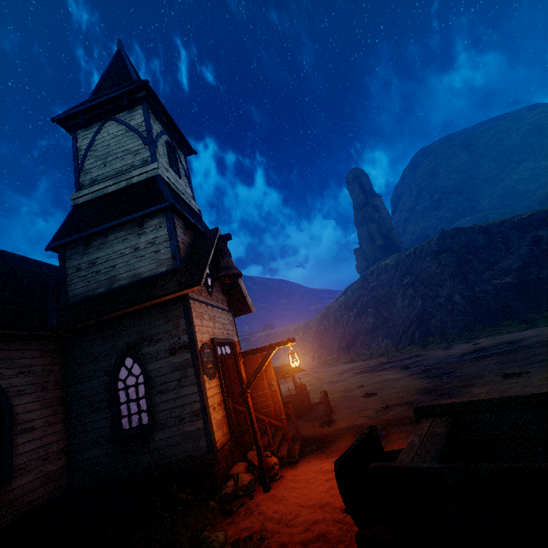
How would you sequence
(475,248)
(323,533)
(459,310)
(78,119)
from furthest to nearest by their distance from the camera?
(475,248), (459,310), (78,119), (323,533)

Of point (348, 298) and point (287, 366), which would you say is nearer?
point (287, 366)

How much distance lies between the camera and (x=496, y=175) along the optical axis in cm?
7912

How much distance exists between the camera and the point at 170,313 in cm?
769

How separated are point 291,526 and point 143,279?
6802mm

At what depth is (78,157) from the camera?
34.3 feet

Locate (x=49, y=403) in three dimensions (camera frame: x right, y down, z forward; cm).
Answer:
(-589, 340, 718)

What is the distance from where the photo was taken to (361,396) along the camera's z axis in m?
12.8

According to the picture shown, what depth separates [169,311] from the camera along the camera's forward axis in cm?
773

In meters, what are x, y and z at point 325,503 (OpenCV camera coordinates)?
(0.95, 4.21, 5.04)

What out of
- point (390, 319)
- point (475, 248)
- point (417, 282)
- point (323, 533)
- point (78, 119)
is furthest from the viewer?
point (390, 319)

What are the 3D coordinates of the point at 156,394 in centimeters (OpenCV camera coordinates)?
(-310, 316, 720)

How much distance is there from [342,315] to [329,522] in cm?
4660

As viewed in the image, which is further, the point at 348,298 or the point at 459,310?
the point at 348,298

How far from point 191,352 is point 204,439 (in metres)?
2.12

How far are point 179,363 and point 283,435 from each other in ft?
13.8

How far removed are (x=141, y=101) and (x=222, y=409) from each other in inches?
449

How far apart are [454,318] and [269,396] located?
25.9 m

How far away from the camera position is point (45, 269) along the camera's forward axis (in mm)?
12781

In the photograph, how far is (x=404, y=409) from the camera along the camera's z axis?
30.1 feet

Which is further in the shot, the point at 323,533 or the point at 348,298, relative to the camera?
the point at 348,298

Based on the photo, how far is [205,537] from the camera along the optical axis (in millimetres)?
4551

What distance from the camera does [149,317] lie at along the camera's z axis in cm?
780
